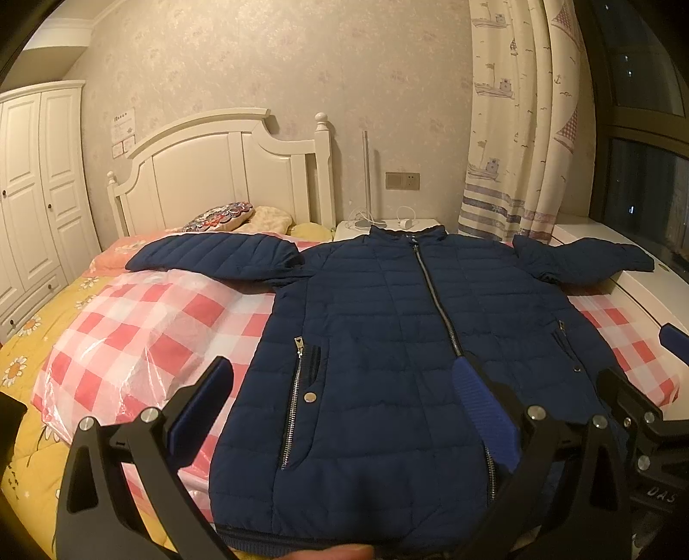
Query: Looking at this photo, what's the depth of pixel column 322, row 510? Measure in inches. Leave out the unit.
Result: 6.2
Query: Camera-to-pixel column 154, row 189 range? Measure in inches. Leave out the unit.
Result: 49.4
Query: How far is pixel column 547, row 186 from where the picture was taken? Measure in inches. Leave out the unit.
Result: 21.8
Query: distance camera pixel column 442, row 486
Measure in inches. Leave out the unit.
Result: 6.5
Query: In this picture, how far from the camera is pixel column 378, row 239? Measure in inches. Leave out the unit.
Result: 24.3
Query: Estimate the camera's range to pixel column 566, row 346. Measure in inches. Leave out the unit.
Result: 11.1
